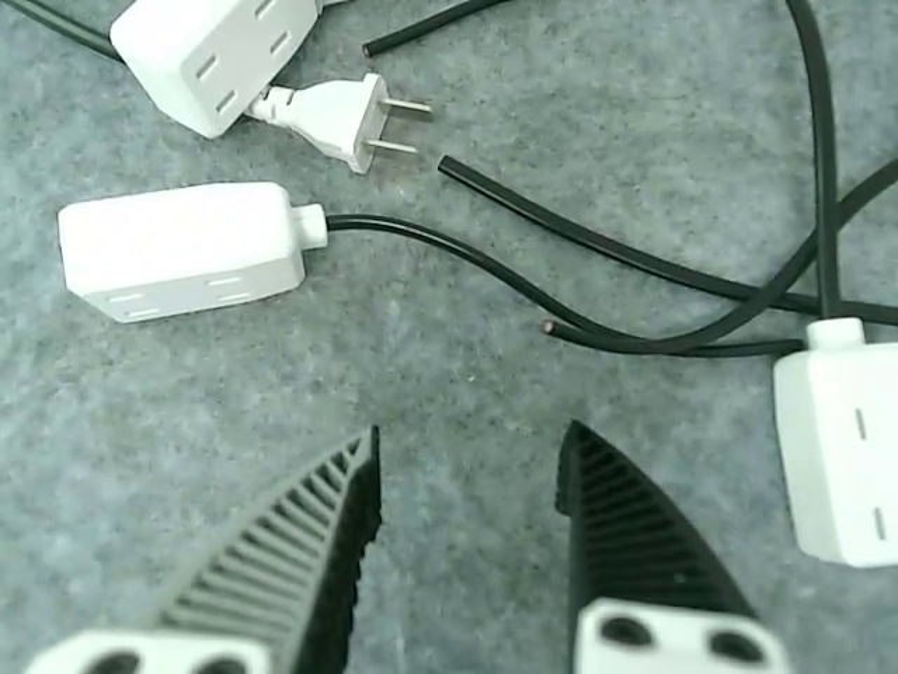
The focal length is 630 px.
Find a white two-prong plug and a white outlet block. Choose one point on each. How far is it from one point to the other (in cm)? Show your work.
White two-prong plug: pixel (341, 115), depth ≈ 16.8 cm
White outlet block: pixel (204, 56), depth ≈ 15.3 cm
Gap in the image plane ≈ 3.2 cm
Depth gap = 16.8 - 15.3 = 1.5 cm
Distance = sqrt(gap in the image plane^2 + depth gap^2) = sqrt(3.2^2 + 1.5^2) = 3.5 cm
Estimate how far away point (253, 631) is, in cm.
7.7
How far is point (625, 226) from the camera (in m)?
0.178
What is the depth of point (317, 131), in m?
0.170
